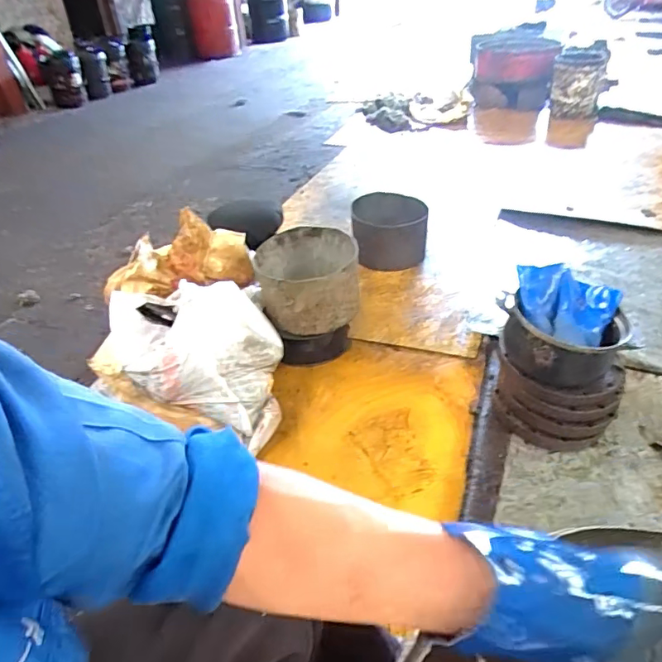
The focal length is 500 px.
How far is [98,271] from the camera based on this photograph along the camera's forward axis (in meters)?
1.72

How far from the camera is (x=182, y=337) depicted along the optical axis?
1.16 meters

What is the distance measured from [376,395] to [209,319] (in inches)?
17.80

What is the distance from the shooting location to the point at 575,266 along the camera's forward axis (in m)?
1.68

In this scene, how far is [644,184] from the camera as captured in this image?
2.05 meters

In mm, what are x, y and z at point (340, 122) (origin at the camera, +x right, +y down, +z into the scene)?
(48, -1046, 2523)

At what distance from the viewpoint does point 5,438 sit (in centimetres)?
25.0

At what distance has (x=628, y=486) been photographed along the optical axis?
1017 millimetres

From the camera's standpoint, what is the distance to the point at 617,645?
0.31m

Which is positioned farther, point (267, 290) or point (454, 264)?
point (454, 264)

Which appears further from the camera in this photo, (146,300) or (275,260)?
(275,260)

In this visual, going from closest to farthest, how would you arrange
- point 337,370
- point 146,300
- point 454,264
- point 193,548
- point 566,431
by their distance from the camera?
1. point 193,548
2. point 566,431
3. point 146,300
4. point 337,370
5. point 454,264

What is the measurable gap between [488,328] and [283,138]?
63.73 inches

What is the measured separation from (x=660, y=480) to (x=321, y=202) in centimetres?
140.9

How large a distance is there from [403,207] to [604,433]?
2.968 feet

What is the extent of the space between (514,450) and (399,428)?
10.16 inches

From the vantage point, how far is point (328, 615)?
0.35m

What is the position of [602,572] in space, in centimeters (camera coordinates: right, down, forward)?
(17.3, 15.3, 32.0)

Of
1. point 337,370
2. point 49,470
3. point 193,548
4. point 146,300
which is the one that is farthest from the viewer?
point 337,370

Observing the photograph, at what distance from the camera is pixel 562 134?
2.40 m

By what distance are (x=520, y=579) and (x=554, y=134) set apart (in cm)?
257.5

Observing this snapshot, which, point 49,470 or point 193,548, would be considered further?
point 193,548

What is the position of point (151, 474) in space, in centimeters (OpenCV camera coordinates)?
(-11.2, 9.0, 31.6)
